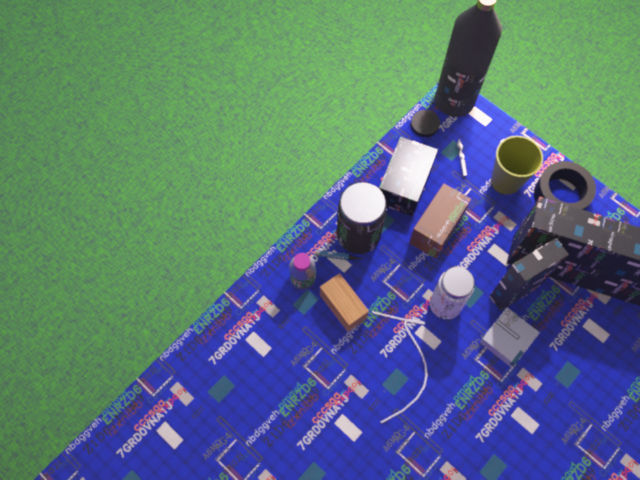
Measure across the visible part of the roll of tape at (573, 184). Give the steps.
True size ≈ 11.2 cm
Opposite edges: (538, 179), (595, 188)
Size in the image = √((595 - 538)² + (188 - 179)²) = 58 px
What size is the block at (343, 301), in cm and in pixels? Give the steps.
True size ≈ 9.5 cm
Opposite edges: (328, 281), (359, 323)
Size in the image = √((359 - 328)² + (323 - 281)²) = 52 px
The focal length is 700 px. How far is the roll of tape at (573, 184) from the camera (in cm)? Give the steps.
Distance from the camera = focal length · true size / size in the image = 700 · 11.2 / 58 = 135.2 cm
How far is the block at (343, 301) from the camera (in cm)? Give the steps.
Distance from the camera = focal length · true size / size in the image = 700 · 9.5 / 52 = 127.9 cm
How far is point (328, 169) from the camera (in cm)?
222.2
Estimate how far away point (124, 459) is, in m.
1.223
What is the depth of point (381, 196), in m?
1.254
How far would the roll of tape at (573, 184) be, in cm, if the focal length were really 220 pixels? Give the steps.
Distance from the camera = focal length · true size / size in the image = 220 · 11.2 / 58 = 42.5 cm
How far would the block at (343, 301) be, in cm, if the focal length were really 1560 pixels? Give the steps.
Distance from the camera = focal length · true size / size in the image = 1560 · 9.5 / 52 = 285.0 cm
